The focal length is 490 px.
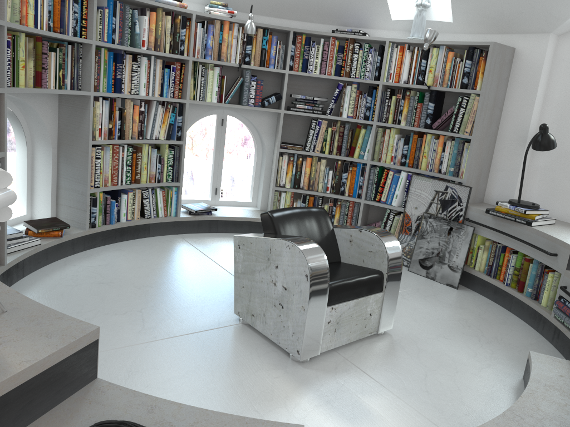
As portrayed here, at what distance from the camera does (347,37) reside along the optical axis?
15.3 ft

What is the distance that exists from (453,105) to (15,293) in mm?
3801

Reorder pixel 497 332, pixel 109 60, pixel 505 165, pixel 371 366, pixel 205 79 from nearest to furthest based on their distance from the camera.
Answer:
1. pixel 371 366
2. pixel 497 332
3. pixel 109 60
4. pixel 505 165
5. pixel 205 79

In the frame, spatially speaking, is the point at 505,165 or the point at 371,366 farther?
the point at 505,165

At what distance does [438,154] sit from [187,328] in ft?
9.04

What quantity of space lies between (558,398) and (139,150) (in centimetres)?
352

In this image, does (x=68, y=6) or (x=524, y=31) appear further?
(x=524, y=31)

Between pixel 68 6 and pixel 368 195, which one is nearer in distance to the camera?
pixel 68 6

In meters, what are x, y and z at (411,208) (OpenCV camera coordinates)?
(1.17, 0.09, 4.58)

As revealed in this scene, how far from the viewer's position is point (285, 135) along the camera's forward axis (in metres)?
5.19

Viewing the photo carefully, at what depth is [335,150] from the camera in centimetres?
493

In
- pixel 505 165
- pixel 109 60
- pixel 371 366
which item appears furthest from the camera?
pixel 505 165

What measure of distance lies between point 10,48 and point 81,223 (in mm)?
1495

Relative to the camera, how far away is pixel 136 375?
2452 millimetres

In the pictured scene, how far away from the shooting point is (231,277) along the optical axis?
3.86 m

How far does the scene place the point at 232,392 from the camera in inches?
94.8

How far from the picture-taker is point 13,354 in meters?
1.30

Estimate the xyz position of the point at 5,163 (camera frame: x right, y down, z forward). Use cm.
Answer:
(-170, -21, 301)

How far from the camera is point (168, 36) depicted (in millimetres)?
4251

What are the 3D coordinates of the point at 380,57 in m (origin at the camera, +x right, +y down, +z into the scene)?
(0.90, -1.33, 4.65)

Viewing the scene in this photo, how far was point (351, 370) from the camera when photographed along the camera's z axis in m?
2.74

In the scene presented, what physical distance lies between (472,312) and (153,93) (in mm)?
3193

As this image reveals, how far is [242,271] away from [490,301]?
217 centimetres
